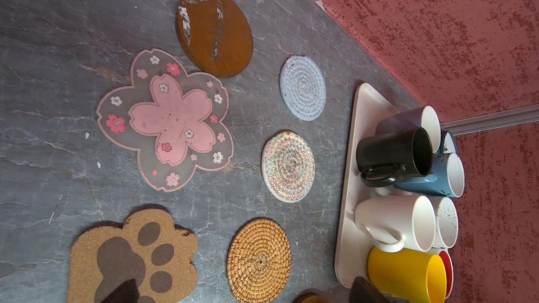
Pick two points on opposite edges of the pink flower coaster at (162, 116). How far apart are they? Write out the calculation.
True size: about 13.6 cm
Edge pixels: (136, 150), (217, 78)
Apparent size = sqrt((217 - 136)^2 + (150 - 78)^2) = 108 px
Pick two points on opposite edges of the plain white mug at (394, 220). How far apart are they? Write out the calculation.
True size: about 9.0 cm
Edge pixels: (394, 195), (395, 251)
Apparent size = sqrt((395 - 394)^2 + (251 - 195)^2) = 56 px
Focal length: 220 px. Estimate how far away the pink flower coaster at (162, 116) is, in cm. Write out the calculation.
Distance = focal length * true size / apparent size = 220 * 13.6 / 108 = 27.7 cm
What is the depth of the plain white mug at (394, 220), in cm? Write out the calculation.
Distance = focal length * true size / apparent size = 220 * 9.0 / 56 = 35.4 cm
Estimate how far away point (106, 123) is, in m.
0.223
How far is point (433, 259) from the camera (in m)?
0.373
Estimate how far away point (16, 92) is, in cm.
19.2
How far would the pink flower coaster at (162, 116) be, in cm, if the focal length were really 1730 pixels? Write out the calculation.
Distance = focal length * true size / apparent size = 1730 * 13.6 / 108 = 217.9 cm
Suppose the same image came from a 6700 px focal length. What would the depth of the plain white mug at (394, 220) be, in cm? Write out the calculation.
Distance = focal length * true size / apparent size = 6700 * 9.0 / 56 = 1076.8 cm
